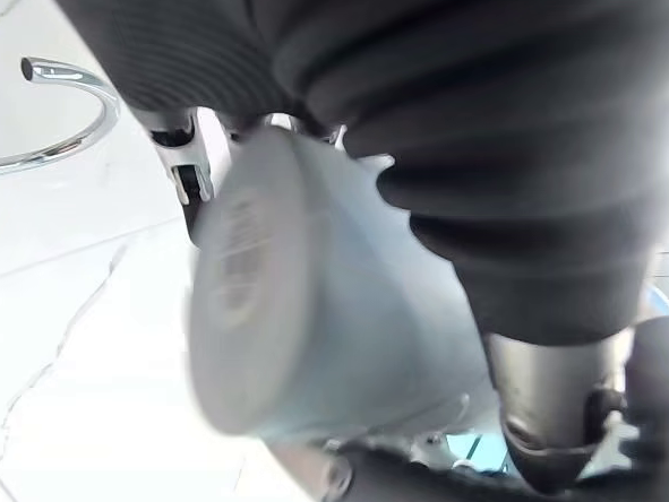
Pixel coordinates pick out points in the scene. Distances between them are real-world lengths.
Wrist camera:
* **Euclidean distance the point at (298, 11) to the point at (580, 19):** 3.8 centimetres
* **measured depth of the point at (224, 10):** 6.1 centimetres
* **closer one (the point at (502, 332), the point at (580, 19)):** the point at (580, 19)
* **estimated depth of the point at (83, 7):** 6.4 centimetres
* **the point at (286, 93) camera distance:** 7.5 centimetres
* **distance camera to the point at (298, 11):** 5.2 centimetres
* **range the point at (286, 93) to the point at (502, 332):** 6.8 centimetres
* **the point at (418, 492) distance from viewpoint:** 8.6 centimetres
